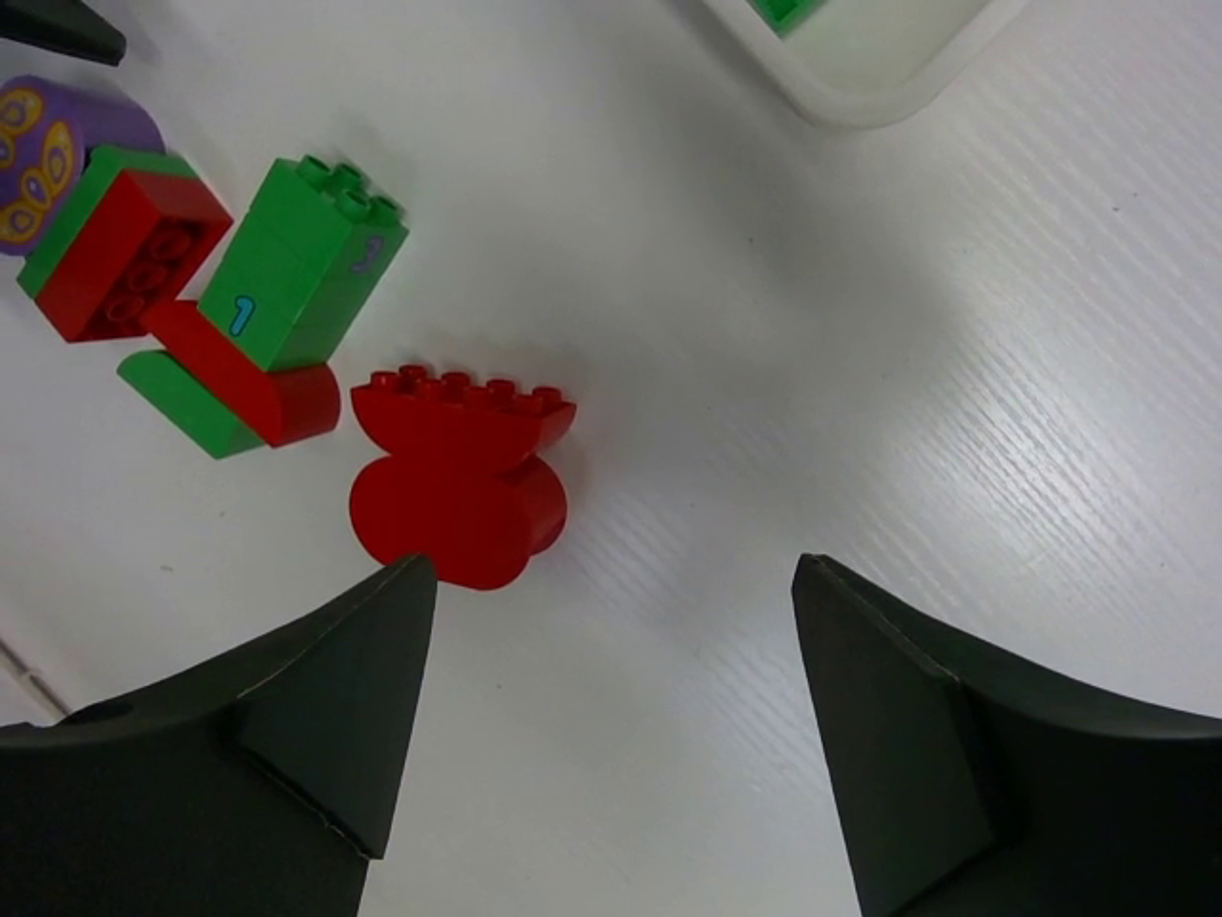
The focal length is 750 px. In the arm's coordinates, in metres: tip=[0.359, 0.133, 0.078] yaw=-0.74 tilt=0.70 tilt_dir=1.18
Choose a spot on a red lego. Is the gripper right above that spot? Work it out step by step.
Red lego: pixel (463, 472)
Going straight down, the gripper lands at: (694, 476)
Error right in the image ~ -0.065 m
Error up in the image ~ 0.004 m
Image right, in the arm's axes = (cos(yaw), sin(yaw)) = (cos(-0.74), sin(-0.74)) = (0.738, -0.674)
Image up, in the arm's axes = (-sin(yaw), cos(yaw)) = (0.674, 0.738)
Move = error right * image right + error up * image up = -0.065 * (0.738, -0.674) + 0.004 * (0.674, 0.738) = (-0.045, 0.047) m
New position = tip + move = (0.359, 0.133) + (-0.045, 0.047) = (0.314, 0.180) m
Length of the move = sqrt((-0.045)**2 + 0.047**2) = 0.065 m
Lined up (within 0.02 m)? 0.065 >= 0.02, so no
